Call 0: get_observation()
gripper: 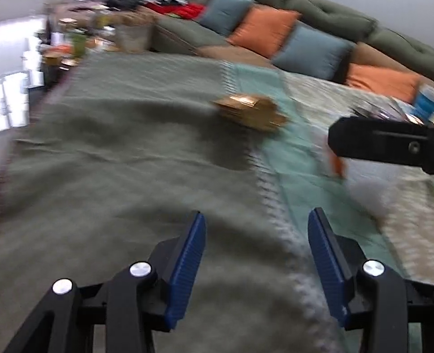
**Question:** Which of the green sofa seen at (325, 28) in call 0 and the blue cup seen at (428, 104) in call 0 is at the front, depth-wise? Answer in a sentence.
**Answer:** Weighing the green sofa seen at (325, 28) in call 0 against the blue cup seen at (428, 104) in call 0 for camera distance, the nearer is the blue cup.

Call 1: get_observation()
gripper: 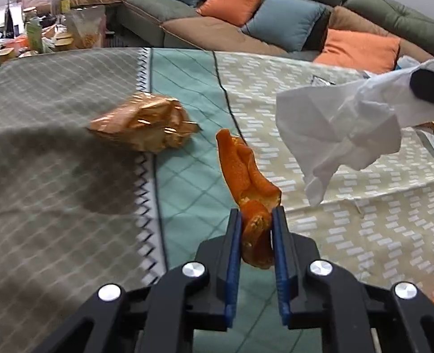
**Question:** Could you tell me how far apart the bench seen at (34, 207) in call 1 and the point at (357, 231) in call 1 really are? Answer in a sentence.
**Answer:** A straight line from the bench seen at (34, 207) in call 1 to the point at (357, 231) in call 1 would be 23.6 centimeters long.

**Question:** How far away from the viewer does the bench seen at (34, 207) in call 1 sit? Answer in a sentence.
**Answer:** The distance from the camera to the bench seen at (34, 207) in call 1 is 15.5 centimeters.

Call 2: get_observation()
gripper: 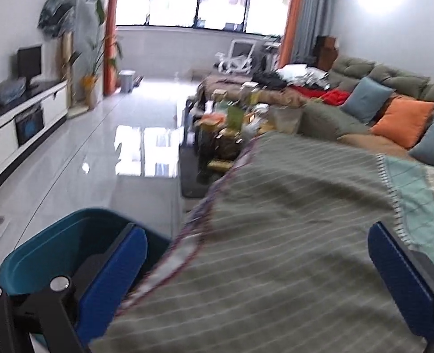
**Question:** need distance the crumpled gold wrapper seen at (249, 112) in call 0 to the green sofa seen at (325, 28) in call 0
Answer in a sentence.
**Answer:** The crumpled gold wrapper seen at (249, 112) in call 0 and the green sofa seen at (325, 28) in call 0 are 167.6 centimeters apart.

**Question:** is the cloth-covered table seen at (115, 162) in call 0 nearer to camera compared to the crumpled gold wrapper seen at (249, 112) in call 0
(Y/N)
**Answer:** Y

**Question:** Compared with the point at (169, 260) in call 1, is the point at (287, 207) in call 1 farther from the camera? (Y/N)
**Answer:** Y

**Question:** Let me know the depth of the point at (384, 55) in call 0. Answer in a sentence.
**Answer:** Along the camera's viewing axis, the point at (384, 55) in call 0 is 127.2 centimeters out.

